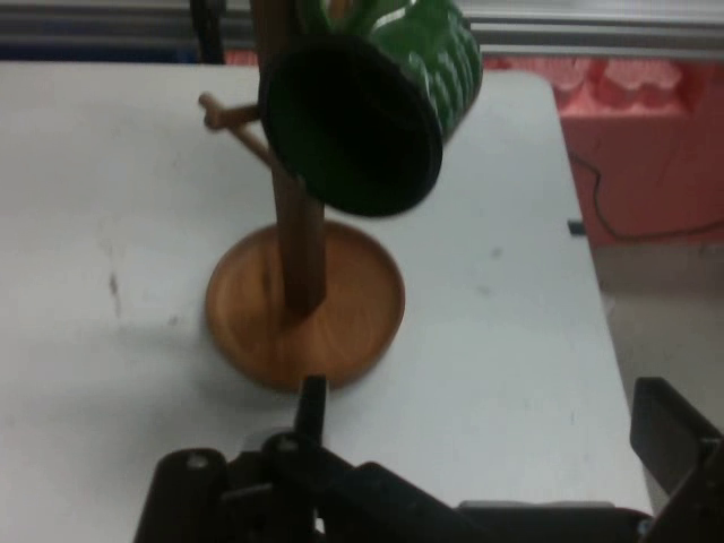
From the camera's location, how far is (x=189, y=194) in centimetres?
61.0

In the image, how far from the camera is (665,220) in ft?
4.320

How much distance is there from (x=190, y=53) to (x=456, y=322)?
61.3 centimetres

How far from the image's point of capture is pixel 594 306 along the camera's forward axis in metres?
0.543

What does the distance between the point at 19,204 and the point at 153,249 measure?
13.3 centimetres

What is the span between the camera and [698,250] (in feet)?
4.454

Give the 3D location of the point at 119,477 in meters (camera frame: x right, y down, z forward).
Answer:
(-0.160, 0.136, 0.453)

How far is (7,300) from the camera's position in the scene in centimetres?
53.9

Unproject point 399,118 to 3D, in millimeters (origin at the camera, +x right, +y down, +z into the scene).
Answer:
(21, -86, 385)

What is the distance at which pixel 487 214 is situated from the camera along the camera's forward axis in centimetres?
60.0

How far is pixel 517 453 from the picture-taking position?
18.37 inches

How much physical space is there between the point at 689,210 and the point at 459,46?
1131mm

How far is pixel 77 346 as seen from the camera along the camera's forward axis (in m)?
0.514

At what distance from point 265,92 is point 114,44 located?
666 mm

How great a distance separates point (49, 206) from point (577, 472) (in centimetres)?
47.7

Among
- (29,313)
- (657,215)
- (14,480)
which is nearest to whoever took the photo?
(14,480)

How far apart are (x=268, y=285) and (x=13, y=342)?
0.193 m

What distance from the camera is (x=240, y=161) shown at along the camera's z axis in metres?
0.637

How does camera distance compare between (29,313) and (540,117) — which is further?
(540,117)

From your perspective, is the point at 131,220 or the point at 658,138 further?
the point at 658,138

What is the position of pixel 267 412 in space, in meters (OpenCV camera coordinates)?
(-0.067, 0.100, 0.482)

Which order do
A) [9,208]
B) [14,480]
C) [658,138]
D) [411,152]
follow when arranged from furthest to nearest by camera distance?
[658,138], [9,208], [14,480], [411,152]

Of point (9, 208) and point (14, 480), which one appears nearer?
point (14, 480)
